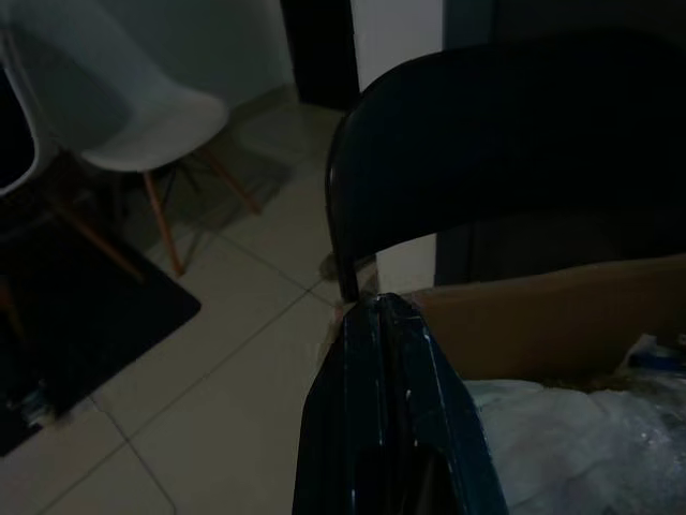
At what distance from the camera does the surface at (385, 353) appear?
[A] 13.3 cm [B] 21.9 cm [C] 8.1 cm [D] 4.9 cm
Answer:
[C]
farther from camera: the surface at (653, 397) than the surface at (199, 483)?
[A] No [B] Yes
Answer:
[A]
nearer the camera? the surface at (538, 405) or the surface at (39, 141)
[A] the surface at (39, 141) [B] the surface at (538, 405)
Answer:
[B]
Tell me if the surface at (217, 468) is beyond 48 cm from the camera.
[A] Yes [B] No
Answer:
[A]
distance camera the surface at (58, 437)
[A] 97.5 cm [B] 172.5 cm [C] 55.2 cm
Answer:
[A]
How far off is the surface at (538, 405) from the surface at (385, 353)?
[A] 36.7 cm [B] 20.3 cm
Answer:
[A]
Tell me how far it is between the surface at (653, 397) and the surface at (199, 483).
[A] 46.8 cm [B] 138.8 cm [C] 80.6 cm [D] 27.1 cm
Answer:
[C]
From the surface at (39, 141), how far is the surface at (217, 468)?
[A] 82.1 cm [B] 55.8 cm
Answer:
[A]
